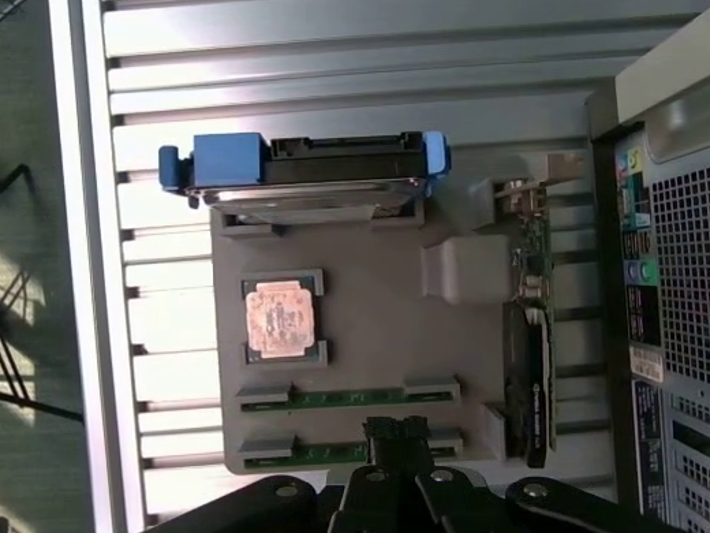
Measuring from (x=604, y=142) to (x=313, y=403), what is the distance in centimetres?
25.6

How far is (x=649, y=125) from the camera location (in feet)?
1.011

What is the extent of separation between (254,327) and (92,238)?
0.133m

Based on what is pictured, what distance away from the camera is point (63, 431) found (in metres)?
1.205

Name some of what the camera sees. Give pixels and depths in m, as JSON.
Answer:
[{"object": "upright expansion card", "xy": [531, 334], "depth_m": 0.289}, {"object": "case wall", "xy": [707, 279], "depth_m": 0.266}, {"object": "grey holder", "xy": [380, 334], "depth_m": 0.361}, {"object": "square CPU", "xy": [283, 320], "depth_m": 0.348}, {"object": "silver hard drive", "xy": [305, 193], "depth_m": 0.222}]

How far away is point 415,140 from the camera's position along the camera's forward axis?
0.216 metres

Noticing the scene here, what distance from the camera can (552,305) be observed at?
28.7 centimetres

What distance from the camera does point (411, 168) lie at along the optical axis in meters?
0.216

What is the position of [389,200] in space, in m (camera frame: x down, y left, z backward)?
(-0.031, -0.016, -0.249)

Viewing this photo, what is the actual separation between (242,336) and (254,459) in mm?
79

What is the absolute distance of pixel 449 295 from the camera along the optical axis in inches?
9.03

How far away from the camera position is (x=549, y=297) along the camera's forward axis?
11.33 inches

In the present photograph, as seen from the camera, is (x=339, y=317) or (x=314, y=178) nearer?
(x=314, y=178)

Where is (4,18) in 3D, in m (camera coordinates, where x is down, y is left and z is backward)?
(-0.550, 0.777, -1.198)

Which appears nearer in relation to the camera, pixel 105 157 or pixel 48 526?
pixel 105 157

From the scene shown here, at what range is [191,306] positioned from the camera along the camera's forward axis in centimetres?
36.9

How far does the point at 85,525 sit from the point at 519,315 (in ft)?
4.191

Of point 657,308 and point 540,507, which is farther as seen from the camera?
point 657,308
